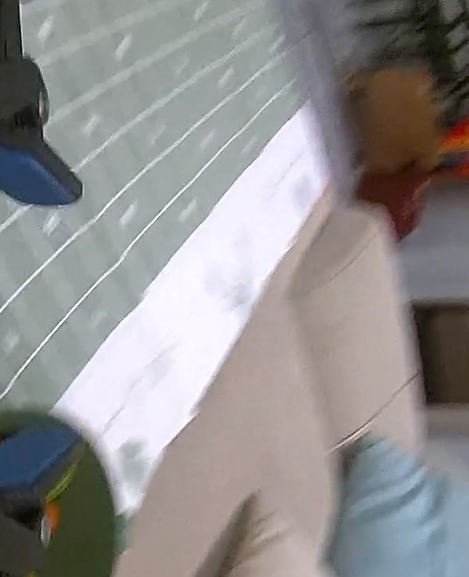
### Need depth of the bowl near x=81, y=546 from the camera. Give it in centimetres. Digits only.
41.5

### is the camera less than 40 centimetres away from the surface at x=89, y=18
nope

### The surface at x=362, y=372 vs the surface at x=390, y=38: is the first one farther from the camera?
nope

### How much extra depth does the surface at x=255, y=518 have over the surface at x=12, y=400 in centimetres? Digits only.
27.8

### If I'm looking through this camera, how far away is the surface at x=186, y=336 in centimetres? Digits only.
64.8

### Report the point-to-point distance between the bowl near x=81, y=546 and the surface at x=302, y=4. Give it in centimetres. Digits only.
229.8

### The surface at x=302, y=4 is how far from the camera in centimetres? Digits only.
222.9

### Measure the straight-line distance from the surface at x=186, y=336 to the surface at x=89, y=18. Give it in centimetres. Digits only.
34.8

